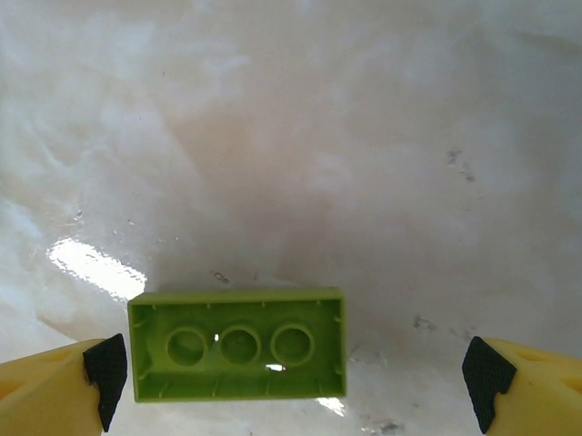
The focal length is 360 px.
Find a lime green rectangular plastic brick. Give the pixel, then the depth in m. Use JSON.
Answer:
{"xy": [238, 344], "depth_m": 0.110}

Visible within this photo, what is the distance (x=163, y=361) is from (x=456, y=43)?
0.14 m

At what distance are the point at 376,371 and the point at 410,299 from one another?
27mm

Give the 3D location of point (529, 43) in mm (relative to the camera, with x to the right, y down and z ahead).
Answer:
(75, -56, 112)

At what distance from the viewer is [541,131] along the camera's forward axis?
0.373 feet

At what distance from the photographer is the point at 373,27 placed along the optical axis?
11.2 cm

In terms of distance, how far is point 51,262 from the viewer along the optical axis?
4.63 inches

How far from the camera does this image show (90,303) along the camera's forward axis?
118 millimetres

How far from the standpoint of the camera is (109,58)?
113mm

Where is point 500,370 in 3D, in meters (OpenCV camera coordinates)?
(0.046, 0.033, 0.078)

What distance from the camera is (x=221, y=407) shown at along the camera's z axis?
0.394 ft

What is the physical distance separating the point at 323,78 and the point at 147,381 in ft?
0.36

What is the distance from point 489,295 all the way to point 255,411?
0.286ft

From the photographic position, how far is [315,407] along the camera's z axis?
0.394ft

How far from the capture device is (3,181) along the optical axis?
11.5 centimetres
